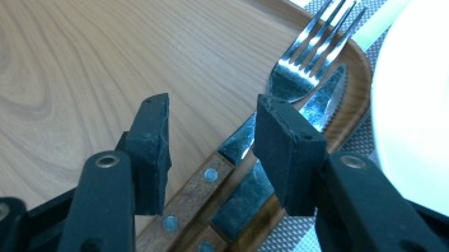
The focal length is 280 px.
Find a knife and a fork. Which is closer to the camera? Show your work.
Knife: at (172, 233), depth ≈ 11.8 cm
Fork: at (297, 75), depth ≈ 14.8 cm
Compare the depths: 11.8 < 14.8
Closer: knife
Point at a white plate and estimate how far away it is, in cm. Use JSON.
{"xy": [415, 89], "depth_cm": 11.3}
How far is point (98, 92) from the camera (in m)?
0.16
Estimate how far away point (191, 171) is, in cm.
13.6
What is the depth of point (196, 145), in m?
0.14
